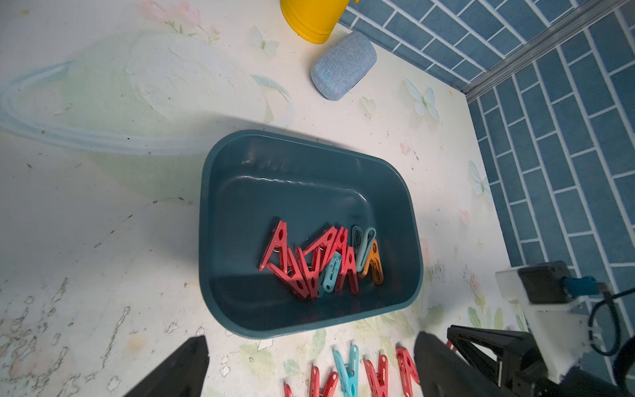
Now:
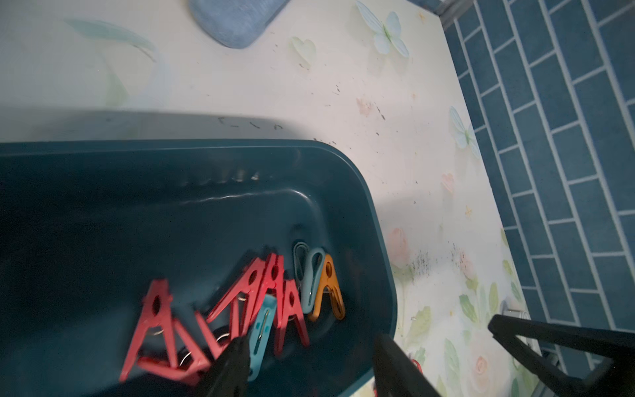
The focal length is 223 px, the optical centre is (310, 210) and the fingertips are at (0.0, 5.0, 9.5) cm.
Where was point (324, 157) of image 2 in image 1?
[380, 169]
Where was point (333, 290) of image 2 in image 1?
[375, 263]
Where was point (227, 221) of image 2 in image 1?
[316, 200]
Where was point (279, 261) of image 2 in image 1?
[345, 232]
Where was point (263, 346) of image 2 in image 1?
[334, 278]
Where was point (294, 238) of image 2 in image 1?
[352, 223]
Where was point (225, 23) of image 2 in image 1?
[331, 86]
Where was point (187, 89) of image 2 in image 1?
[302, 119]
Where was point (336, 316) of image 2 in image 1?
[375, 282]
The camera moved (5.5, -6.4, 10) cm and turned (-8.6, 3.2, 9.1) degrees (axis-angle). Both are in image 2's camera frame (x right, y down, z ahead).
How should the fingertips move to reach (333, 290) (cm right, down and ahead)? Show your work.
Match in image 1: (375, 263)
Lens distortion: small
Without the rotation = (375, 263) rotated by (8.6, -3.2, -9.1) degrees = (365, 219)
Parallax in y = 219 - 290 = -71 px
Pixels from centre = 219 - 210 = 9 px
Depth = (focal length * move down - pixels from centre * move ahead) / parallax = (223 * (-6.4) - 9 * 10) / (-71) = (-1427.2 - 90) / (-71) = -1517.2 / (-71) = 21.4 cm
Right of the camera ~ 2.1 cm
Down from the camera ~ 7.1 cm
Offset = (right, down, depth) - fingertips = (2.1, 7.1, 21.4) - (0.0, 5.0, 9.5) = (2.1, 2.1, 11.9) cm
Between the fingers? no
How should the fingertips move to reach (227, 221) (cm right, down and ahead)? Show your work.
Match in image 1: (316, 200)
Lens distortion: small
Without the rotation = (316, 200) rotated by (8.6, -3.2, -9.1) degrees = (299, 166)
Parallax in x = 299 - 227 = 72 px
Pixels from centre = 299 - 310 = -11 px
Depth = (focal length * move right - pixels from centre * move ahead) / parallax = (223 * 5.5 - (-11) * 10) / 72 = (1226.5 - (-110)) / 72 = 1336.5 / 72 = 18.6 cm
Right of the camera = (x - centre x) * depth / focal length = (227 - 310) * 18.6 / 223 = -6.9 cm
Down from the camera = (y - centre y) * depth / focal length = (221 - 210) * 18.6 / 223 = 0.9 cm
Offset = (right, down, depth) - fingertips = (-6.9, 0.9, 18.6) - (0.0, 5.0, 9.5) = (-6.9, -4.1, 9.1) cm
Between the fingers? no
